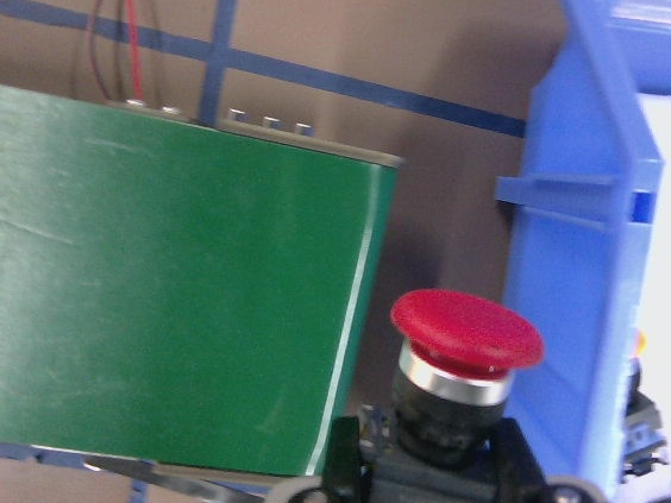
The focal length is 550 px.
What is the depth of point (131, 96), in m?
0.286
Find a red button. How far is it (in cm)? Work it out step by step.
Pixel: (466, 334)
Edge pixels: (393, 309), (538, 362)
Apparent span = √((538 - 393)² + (362 - 309)²) = 154 px
Real span ≈ 4.0 cm
Distance = focal length · real span / apparent span = 550 · 4.0 / 154 = 14.3 cm
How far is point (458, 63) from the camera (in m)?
0.304
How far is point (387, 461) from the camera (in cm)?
13.7
